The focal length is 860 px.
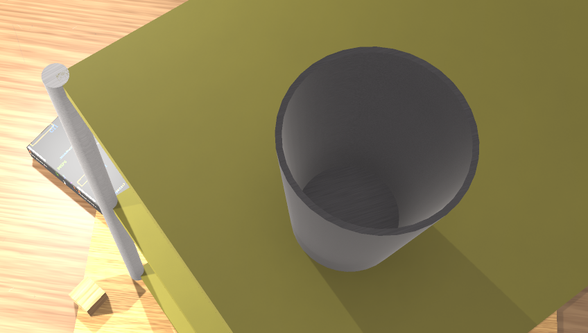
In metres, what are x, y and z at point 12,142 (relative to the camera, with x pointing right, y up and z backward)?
(-0.317, 0.027, -0.969)

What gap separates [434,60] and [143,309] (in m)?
0.51

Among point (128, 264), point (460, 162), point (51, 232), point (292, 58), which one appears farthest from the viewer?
point (51, 232)

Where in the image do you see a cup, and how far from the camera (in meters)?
(372, 154), 0.469 meters

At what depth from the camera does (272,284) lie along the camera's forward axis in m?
0.46

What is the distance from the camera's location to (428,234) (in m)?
0.48

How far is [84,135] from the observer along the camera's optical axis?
1.855 feet

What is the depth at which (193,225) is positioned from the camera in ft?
1.54

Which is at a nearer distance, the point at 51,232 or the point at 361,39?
the point at 361,39

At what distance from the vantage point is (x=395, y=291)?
464mm

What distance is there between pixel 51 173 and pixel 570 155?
2.047 feet

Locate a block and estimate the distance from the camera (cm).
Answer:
(89,295), 88.1 cm

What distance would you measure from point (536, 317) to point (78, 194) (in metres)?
0.60

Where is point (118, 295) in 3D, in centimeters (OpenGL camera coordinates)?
(-18.5, -13.7, -91.0)

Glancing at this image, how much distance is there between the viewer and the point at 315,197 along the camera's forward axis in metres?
0.48

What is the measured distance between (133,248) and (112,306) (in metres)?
0.12

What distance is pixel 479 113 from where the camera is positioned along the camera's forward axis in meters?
0.51

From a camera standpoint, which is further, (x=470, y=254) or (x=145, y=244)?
(x=145, y=244)

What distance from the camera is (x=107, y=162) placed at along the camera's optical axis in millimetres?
933
